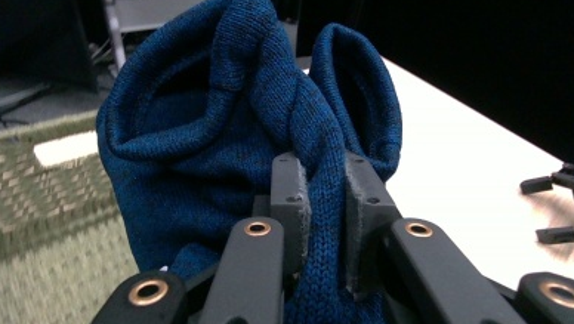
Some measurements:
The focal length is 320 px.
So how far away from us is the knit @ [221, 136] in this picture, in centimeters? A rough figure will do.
Approximately 12 centimeters.

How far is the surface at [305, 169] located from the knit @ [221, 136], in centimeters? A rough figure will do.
About 4 centimeters.

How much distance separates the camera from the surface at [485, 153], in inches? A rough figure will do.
Depth: 22 inches.

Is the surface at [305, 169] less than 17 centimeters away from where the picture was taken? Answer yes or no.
Yes.

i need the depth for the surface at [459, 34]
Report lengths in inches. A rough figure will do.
Somewhere near 50 inches.

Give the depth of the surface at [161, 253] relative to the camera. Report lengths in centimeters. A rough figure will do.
It's about 14 centimeters away.

